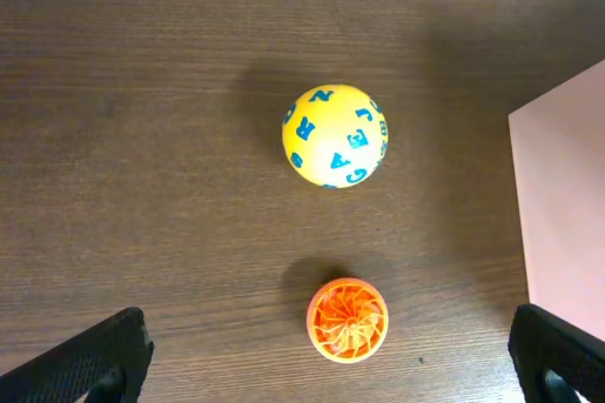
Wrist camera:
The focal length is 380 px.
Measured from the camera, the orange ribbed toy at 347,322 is 23.3 cm away.
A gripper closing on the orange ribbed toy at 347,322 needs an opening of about 5.2 cm.
